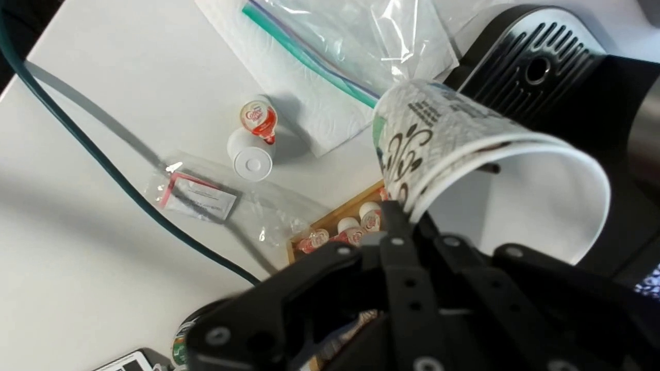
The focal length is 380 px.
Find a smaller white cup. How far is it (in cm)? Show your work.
Location: (250, 152)
Opposite edges: (238, 175), (258, 137)
Apparent size = √((258 - 238)² + (175 - 137)²) = 43 px
Real size ≈ 4.1 cm
Distance from the camera = focal length × real size / apparent size = 380 × 4.1 / 43 = 36.2 cm
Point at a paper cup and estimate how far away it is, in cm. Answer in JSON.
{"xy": [534, 205], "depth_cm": 20.5}
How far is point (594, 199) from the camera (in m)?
0.180
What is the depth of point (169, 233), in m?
0.424
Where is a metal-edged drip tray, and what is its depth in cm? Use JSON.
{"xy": [534, 53], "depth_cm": 37.9}
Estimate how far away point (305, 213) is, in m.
0.449
